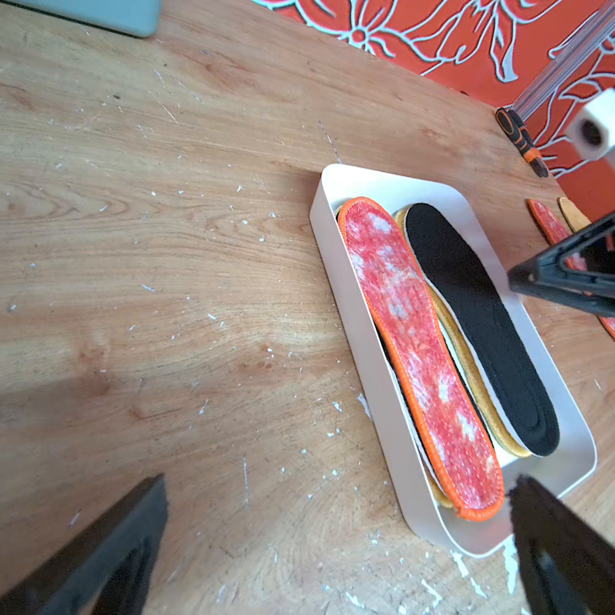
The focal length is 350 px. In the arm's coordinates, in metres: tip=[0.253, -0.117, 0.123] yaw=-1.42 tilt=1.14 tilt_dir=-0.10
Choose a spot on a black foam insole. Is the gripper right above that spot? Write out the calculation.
Black foam insole: at (453, 267)
Going straight down, the gripper lands at: (233, 518)
Gap right in the image ≈ 0.169 m
Gap up in the image ≈ 0.194 m
Image right, in the arm's axes = (cos(yaw), sin(yaw)) = (cos(-1.42), sin(-1.42)) = (0.150, -0.989)
Image up, in the arm's axes = (-sin(yaw), cos(yaw)) = (0.989, 0.150)
Move = gap right × image right + gap up × image up = 0.169 × (0.150, -0.989) + 0.194 × (0.989, 0.150) = (0.217, -0.138) m
Goal = tip + move = (0.253, -0.117) + (0.217, -0.138) = (0.470, -0.255) m
Length of the move = √(0.217² + (-0.138)²) = 0.257 m
Lined up (within 0.02 m)? 0.257 ≥ 0.02, so no
